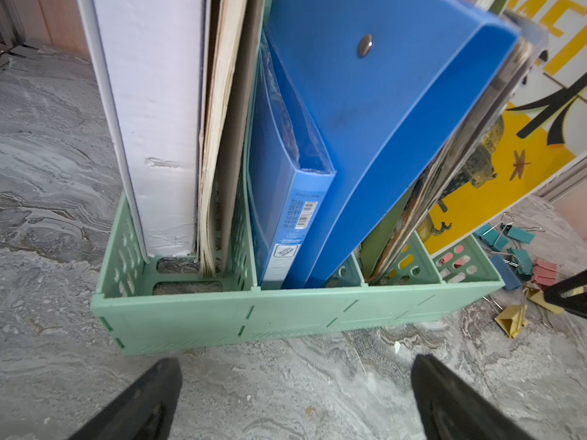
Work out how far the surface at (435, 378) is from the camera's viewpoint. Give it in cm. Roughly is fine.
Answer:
8 cm.
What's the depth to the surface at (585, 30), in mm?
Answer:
179 mm.
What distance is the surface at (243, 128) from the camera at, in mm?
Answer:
124 mm.
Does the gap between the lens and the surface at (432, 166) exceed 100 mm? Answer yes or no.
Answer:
Yes.
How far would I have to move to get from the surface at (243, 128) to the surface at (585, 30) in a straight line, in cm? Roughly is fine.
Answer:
26 cm.
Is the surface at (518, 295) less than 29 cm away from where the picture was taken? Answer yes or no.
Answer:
No.
